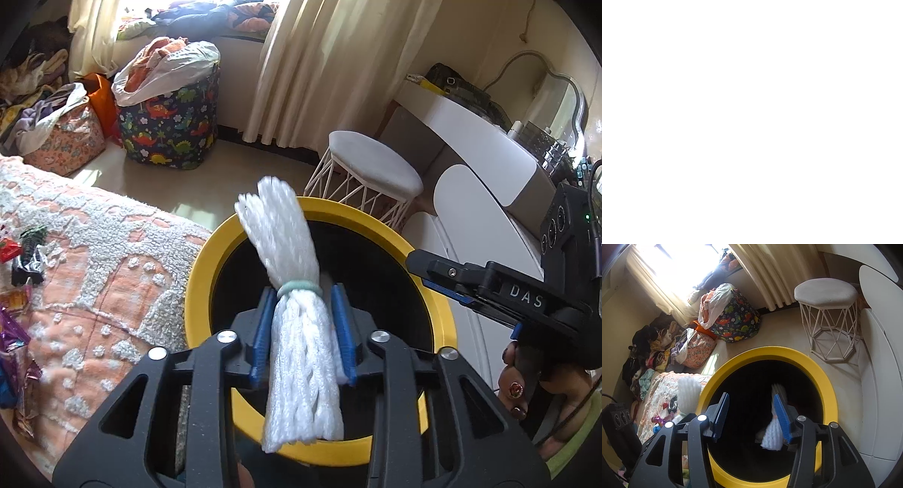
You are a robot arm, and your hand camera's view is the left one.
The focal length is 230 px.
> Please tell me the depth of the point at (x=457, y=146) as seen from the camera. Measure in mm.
526 millimetres
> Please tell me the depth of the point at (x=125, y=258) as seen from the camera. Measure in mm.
166 millimetres
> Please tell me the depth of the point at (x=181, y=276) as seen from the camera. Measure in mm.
190 millimetres
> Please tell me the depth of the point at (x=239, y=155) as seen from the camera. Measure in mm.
1196 millimetres
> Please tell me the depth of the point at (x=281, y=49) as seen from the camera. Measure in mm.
756 millimetres
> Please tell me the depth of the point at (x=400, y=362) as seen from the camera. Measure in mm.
62 millimetres
